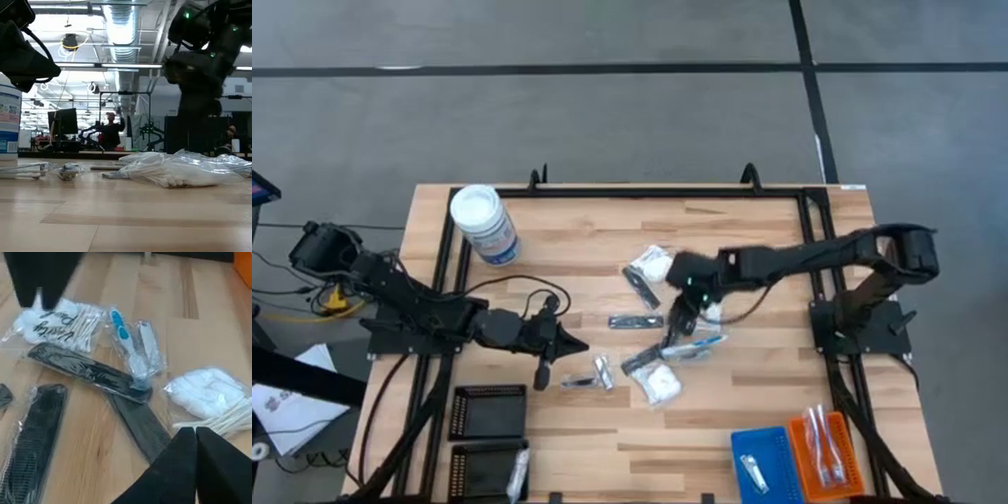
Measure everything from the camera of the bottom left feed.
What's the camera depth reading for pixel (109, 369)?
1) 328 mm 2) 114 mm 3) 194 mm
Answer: 1
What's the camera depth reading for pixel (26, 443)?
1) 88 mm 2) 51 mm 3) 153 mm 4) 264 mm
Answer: 4
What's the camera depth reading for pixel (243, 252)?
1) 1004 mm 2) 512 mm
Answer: 2
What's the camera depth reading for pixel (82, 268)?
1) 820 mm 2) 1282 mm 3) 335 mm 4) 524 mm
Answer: 4
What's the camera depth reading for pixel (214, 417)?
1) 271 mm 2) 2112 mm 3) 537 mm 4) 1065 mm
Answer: 1
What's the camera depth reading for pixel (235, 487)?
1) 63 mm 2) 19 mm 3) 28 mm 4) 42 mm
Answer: 1
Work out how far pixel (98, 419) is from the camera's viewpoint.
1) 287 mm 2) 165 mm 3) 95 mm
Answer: 1
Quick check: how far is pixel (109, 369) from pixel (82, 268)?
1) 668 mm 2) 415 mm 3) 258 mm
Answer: 3
